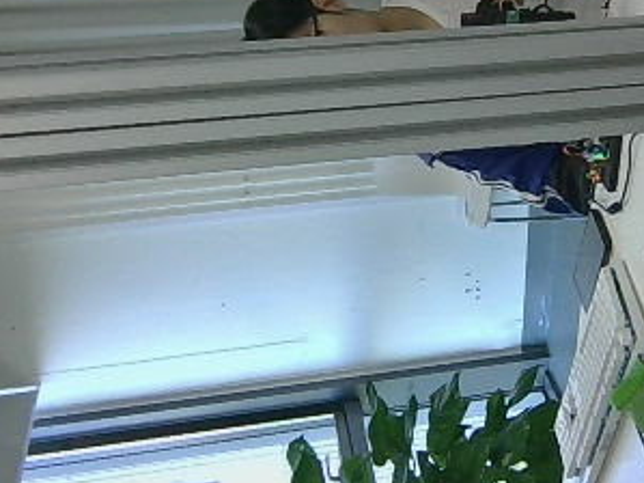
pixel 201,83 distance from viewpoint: 50.7 cm
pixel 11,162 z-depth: 51.8 cm
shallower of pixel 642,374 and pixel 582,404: pixel 642,374
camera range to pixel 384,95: 51.3 cm
